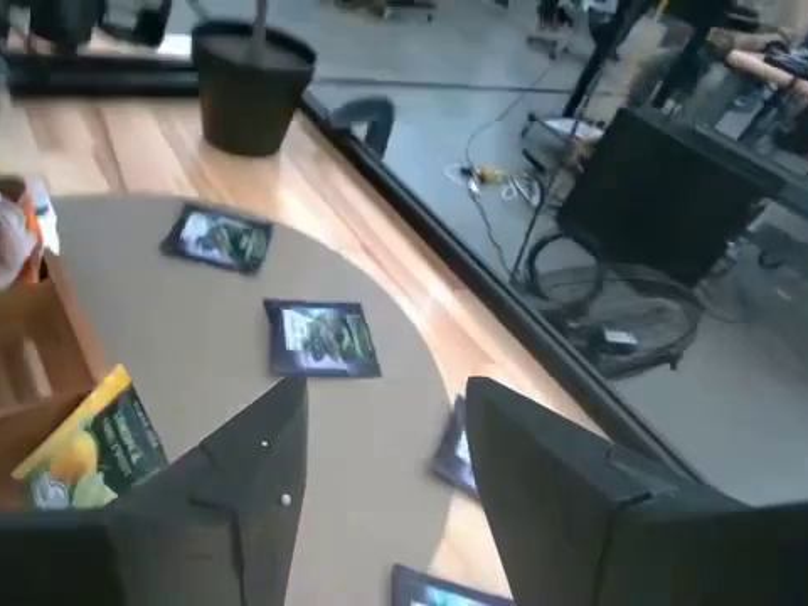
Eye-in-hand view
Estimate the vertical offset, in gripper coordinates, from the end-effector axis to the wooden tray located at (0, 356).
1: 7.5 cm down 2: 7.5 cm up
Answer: 1
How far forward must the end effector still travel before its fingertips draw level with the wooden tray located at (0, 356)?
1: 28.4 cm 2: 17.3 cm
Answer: 2
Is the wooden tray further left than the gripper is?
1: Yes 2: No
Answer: 1
